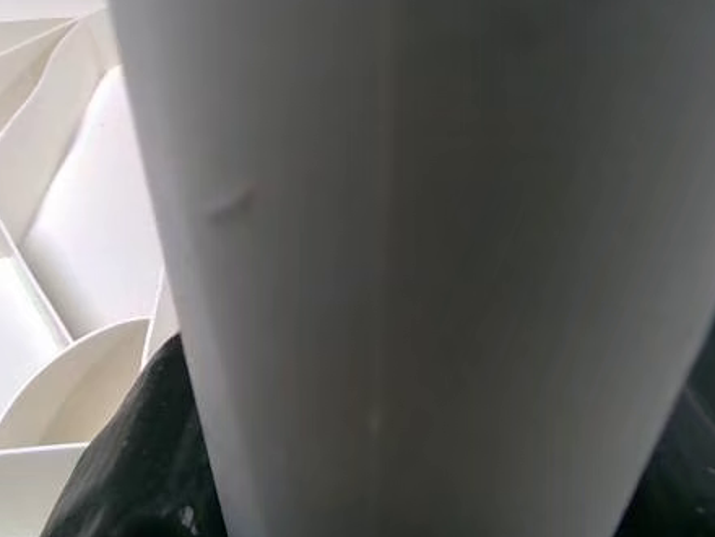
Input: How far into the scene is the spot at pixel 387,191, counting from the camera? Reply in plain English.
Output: The camera sees the spot at pixel 387,191 at a depth of 1.9 in.
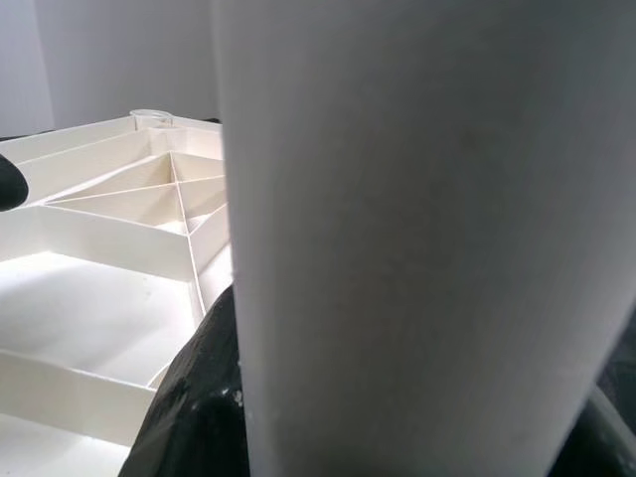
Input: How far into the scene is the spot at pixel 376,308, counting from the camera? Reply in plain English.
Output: The camera sees the spot at pixel 376,308 at a depth of 2.4 in.
